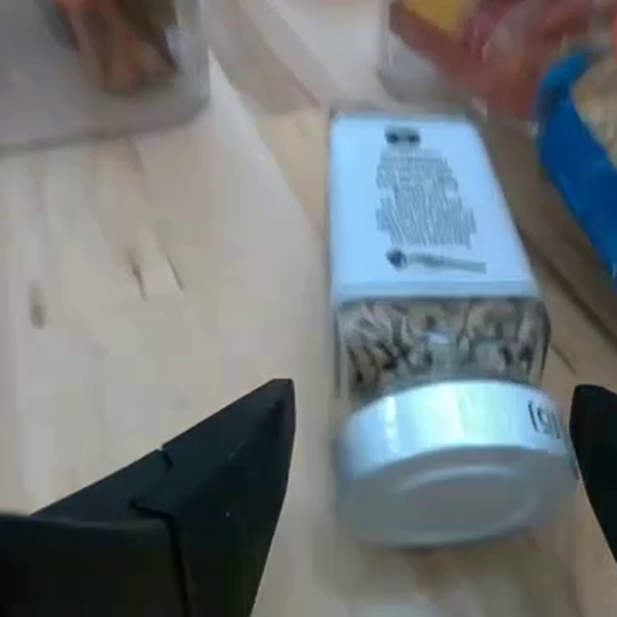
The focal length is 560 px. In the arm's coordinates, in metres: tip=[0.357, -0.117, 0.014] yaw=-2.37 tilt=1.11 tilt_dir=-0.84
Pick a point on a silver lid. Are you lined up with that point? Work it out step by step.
Silver lid: pixel (448, 455)
Spot straight below the gripper: (439, 406)
Offset right in the picture ≈ -0.002 m
Offset up in the picture ≈ -0.018 m
Picture right, in the arm's axes = (cos(yaw), sin(yaw)) = (cos(-2.37), sin(-2.37)) = (-0.717, -0.697)
Picture up, in the arm's axes = (-sin(yaw), cos(yaw)) = (0.697, -0.717)
Move = offset right × picture right + offset up × picture up = -0.002 × (-0.717, -0.697) + (-0.018) × (0.697, -0.717) = (-0.011, 0.014) m
Goal = tip + move = (0.357, -0.117) + (-0.011, 0.014) = (0.346, -0.103) m
Distance to move = √((-0.011)² + 0.014²) = 0.018 m
Lined up (within 0.02 m)? 0.018 < 0.02, so yes
